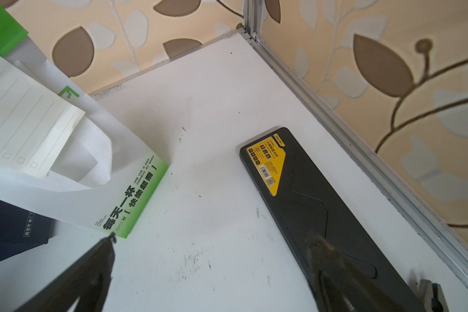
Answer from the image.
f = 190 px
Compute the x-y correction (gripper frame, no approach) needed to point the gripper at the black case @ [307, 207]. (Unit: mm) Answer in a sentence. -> To line the gripper up with the black case @ [307, 207] in its own frame, it should move 132 mm to the right and 105 mm down.
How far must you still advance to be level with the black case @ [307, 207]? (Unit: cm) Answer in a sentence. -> Only counting the approach direction, the black case @ [307, 207] is forward of the fingertip plane by 13.2 cm.
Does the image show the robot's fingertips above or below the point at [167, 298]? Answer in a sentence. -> In the image, the robot's fingertips are above the point at [167, 298].
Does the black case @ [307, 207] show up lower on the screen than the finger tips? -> No.
